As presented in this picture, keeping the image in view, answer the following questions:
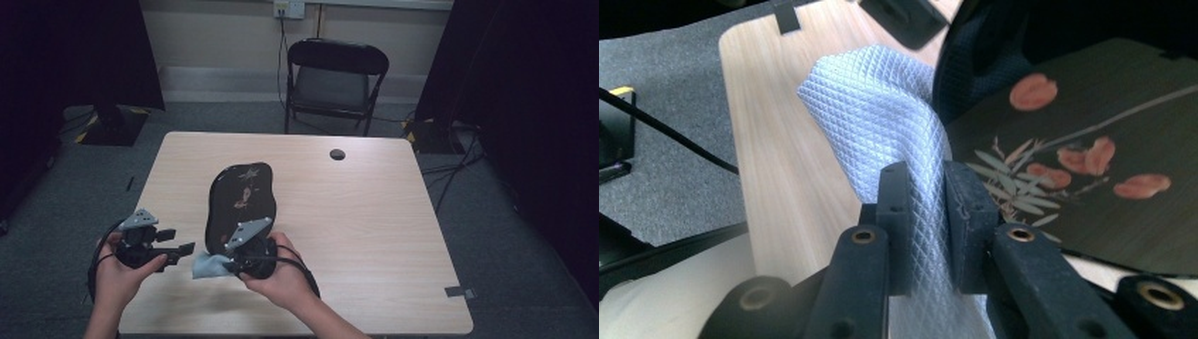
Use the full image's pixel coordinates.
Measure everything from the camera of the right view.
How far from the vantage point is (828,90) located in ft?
0.34

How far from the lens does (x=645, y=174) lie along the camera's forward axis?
1.01 meters

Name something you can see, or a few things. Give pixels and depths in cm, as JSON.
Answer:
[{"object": "cloth", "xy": [910, 141], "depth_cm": 10.0}, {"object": "tray", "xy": [1093, 162], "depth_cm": 12.7}]

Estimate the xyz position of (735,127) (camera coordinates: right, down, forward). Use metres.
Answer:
(-0.135, -0.035, 0.256)

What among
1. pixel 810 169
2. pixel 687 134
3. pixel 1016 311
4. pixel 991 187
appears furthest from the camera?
pixel 687 134

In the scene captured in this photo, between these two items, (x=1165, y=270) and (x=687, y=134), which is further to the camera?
(x=687, y=134)

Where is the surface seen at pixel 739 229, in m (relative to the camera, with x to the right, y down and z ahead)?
(-0.184, 0.070, 0.357)

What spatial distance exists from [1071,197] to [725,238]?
0.36 meters

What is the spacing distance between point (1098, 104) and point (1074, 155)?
2.6 centimetres

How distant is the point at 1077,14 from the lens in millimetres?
90

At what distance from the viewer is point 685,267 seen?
0.28 m

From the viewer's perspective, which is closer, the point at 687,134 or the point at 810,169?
the point at 810,169

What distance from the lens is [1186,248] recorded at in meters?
0.15

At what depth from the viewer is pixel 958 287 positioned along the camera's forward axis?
0.269ft

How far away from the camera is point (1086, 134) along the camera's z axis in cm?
11.9

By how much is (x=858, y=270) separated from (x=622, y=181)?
1301mm

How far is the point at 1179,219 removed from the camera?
0.14 m

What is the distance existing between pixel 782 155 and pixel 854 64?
161 mm
